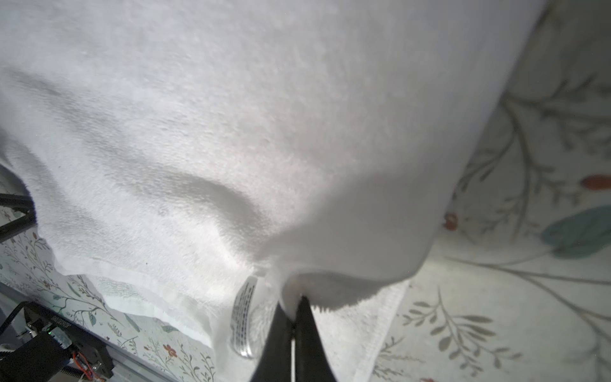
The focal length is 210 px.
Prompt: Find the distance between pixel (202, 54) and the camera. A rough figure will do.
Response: Maybe 3 in.

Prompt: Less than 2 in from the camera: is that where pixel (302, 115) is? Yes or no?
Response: No

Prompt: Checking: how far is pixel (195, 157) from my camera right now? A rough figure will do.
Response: Approximately 4 in.

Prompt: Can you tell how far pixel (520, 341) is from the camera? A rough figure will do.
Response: About 4 in.

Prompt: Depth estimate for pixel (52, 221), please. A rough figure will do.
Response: Roughly 7 in from the viewpoint.

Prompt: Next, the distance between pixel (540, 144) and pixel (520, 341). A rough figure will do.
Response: It's about 3 in.

